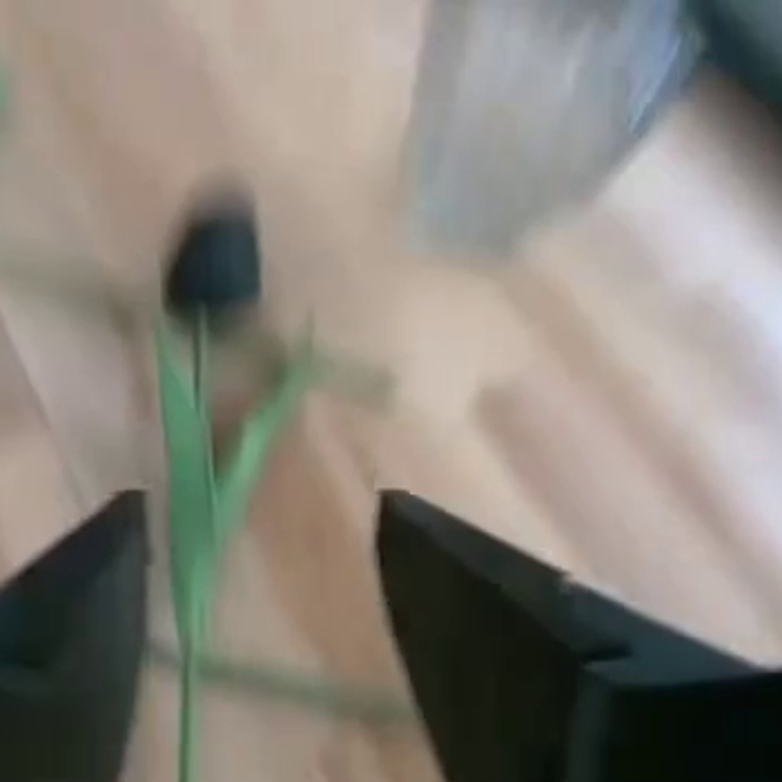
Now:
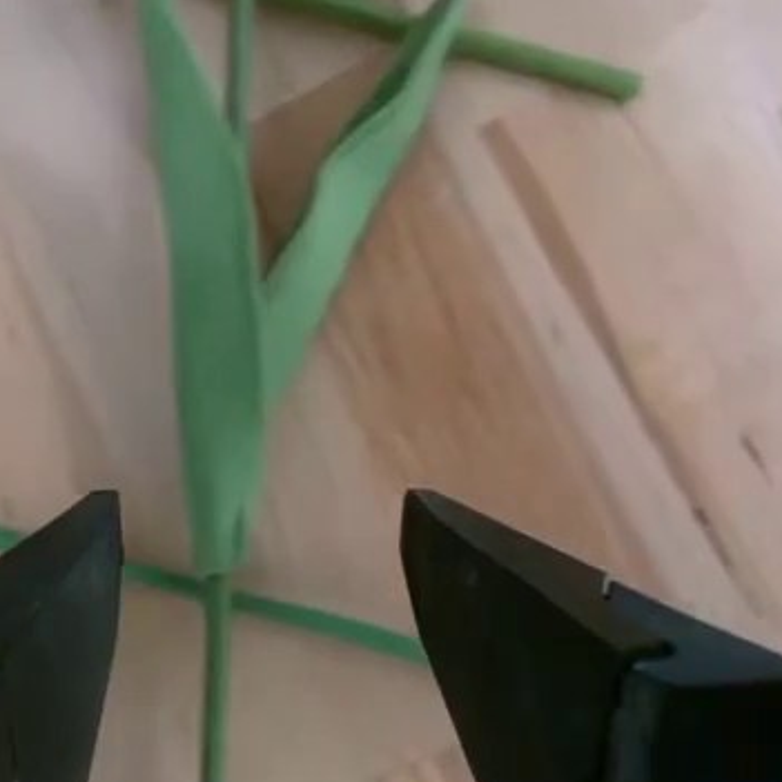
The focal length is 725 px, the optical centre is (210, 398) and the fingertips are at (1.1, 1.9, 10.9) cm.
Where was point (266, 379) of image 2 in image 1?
[216, 527]
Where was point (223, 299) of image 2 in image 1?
[195, 477]
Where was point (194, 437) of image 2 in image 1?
[177, 559]
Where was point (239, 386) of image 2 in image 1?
[202, 523]
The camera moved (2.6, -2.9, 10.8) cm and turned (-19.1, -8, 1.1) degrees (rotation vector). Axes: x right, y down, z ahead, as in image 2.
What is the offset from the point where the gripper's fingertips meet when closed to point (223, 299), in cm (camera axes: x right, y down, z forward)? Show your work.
Match in image 1: (195, 477)
Lens distortion: small
Corrected for the turn = (195, 477) rotated by (19.1, 8, -1.1) degrees = (297, 231)
Disparity in x = 297 - 223 = 74 px
Pixels from centre = 297 - 210 = 87 px
Depth = (focal length × move right - pixels from centre × move ahead) / disparity = (725 × 2.6 - 87 × 10.8) / 74 = (1885 - 939.6) / 74 = 945.4 / 74 = 12.8 cm
Right of the camera = (x - centre x) × depth / focal length = (223 - 210) × 12.8 / 725 = 0.2 cm
Down from the camera = (y - centre y) × depth / focal length = (299 - 398) × 12.8 / 725 = -1.7 cm
Offset = (right, down, depth) - fingertips = (0.2, -1.7, 12.8) - (1.1, 1.9, 10.9) = (-0.9, -3.6, 1.9) cm
Between the fingers? no
